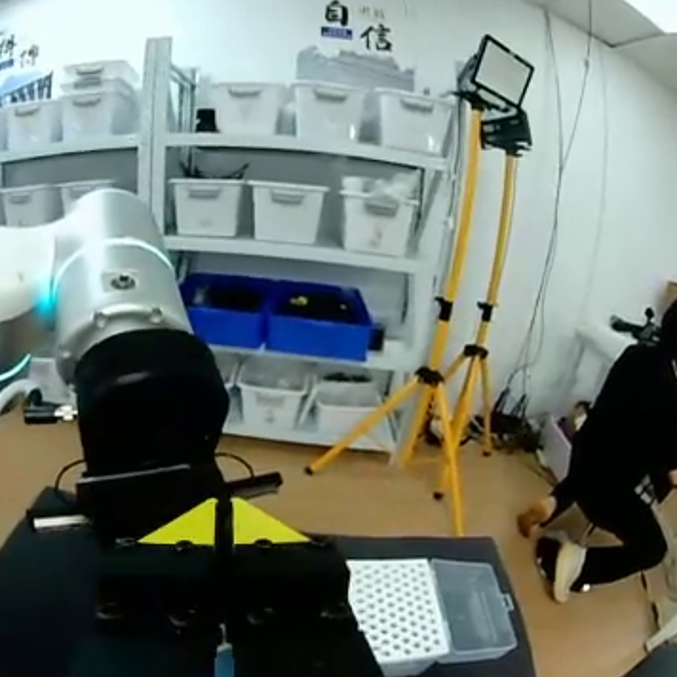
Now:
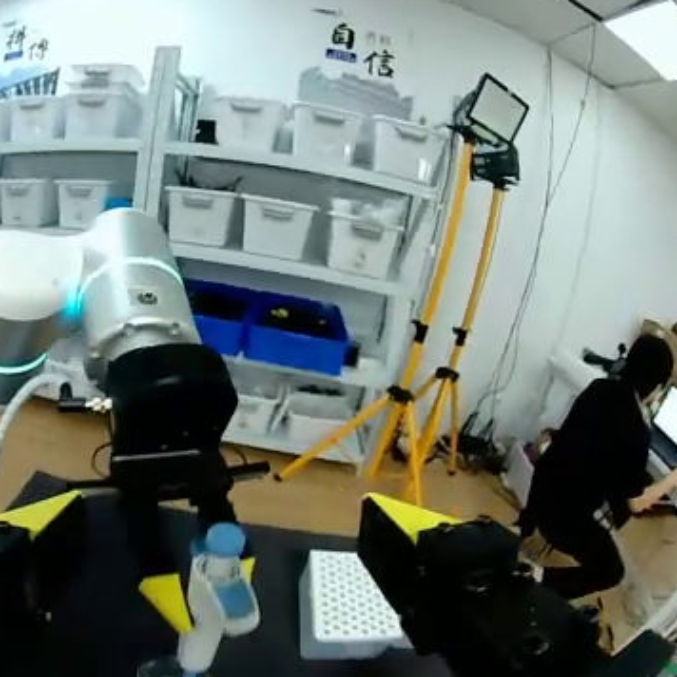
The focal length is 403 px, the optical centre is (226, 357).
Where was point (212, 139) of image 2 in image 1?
[212, 128]
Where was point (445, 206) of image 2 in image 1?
[459, 176]
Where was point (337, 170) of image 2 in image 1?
[344, 147]
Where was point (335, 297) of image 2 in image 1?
[355, 280]
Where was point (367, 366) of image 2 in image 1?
[393, 348]
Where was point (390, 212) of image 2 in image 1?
[403, 186]
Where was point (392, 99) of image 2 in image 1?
[393, 73]
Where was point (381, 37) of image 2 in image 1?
[375, 11]
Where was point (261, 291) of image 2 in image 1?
[279, 280]
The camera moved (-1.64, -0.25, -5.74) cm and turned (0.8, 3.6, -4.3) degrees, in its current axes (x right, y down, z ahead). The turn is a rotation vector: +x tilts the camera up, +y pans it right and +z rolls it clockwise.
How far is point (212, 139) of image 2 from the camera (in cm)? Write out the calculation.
Same point in image 1: (212, 128)
Lens distortion: too large to triangulate
Estimated depth ≈ 158.1 cm
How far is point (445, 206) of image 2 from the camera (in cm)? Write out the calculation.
Same point in image 1: (459, 176)
Lens distortion: too large to triangulate
Estimated depth ≈ 132.1 cm
